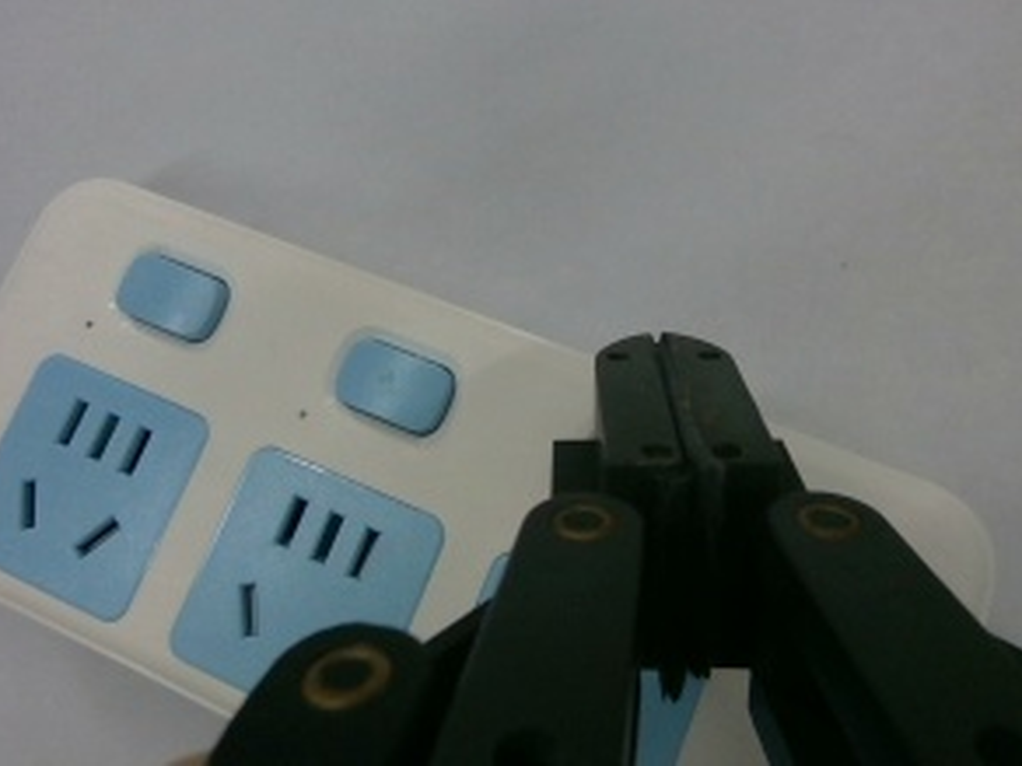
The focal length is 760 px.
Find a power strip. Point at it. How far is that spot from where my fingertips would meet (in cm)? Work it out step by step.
Where the fingertips would meet: at (660, 397), depth ~ 11.4 cm
Power strip: at (225, 466), depth ~ 12.0 cm
Forward = object depth - fingertip depth = 12.0 - 11.4 = 0.6 cm
Right of the fingertips ~ -6.8 cm
Down from the fingertips ~ 1.1 cm
Straight-line distance = sqrt(forward**2 + right**2 + down**2) = sqrt(0.6**2 + (-6.8)**2 + 1.1**2) = 6.9 cm
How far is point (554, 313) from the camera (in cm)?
15.1
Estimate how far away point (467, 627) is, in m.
0.067
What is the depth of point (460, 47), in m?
0.166
